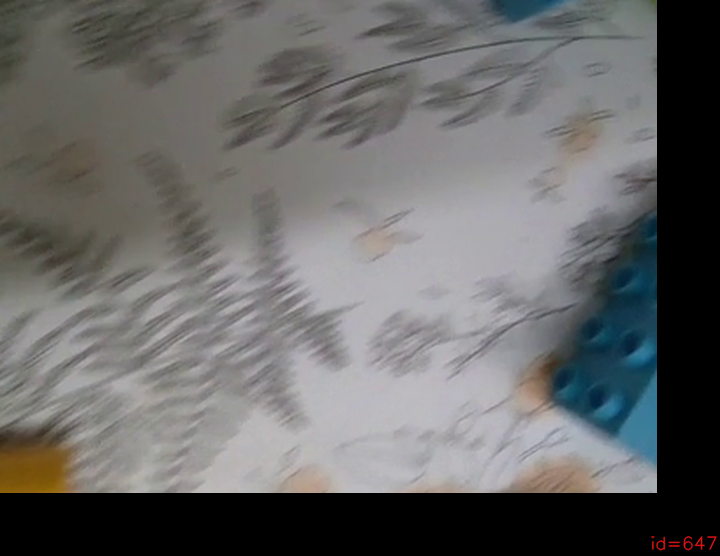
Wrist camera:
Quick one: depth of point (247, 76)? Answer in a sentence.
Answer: Seen from the camera, point (247, 76) lies at a depth of 0.164 m.
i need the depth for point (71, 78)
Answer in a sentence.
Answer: From where the picture was taken, point (71, 78) is about 0.155 m away.
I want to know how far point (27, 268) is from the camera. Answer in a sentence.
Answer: From where the picture was taken, point (27, 268) is about 0.157 m away.
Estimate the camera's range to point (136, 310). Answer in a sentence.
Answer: Point (136, 310) has a depth from the camera of 0.163 m.
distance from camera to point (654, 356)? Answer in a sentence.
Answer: From the lens, point (654, 356) is about 0.165 m away.
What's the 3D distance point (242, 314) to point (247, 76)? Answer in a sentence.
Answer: Point (247, 76) lies at a distance from point (242, 314) of about 0.057 m.
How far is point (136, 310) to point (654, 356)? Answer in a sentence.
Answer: Measured point to point, point (136, 310) and point (654, 356) are 0.126 m apart.
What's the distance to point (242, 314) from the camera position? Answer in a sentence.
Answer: From the lens, point (242, 314) is about 0.170 m away.
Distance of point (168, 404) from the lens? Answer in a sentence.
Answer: Measured from the camera, point (168, 404) is 0.168 m away.
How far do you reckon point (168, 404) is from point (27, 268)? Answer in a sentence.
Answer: A string stretched from point (168, 404) to point (27, 268) would measure 0.046 m.
